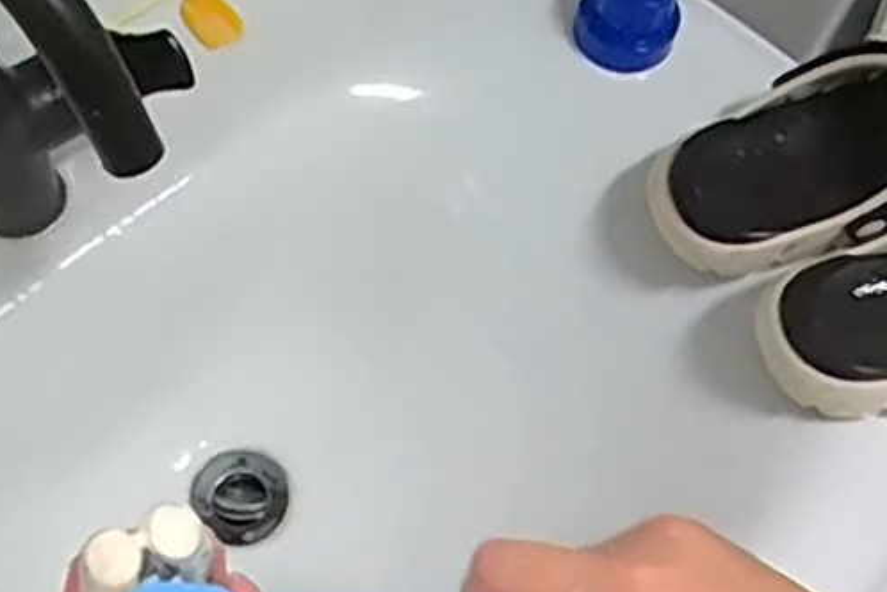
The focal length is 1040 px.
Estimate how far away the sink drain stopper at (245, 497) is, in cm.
65.4
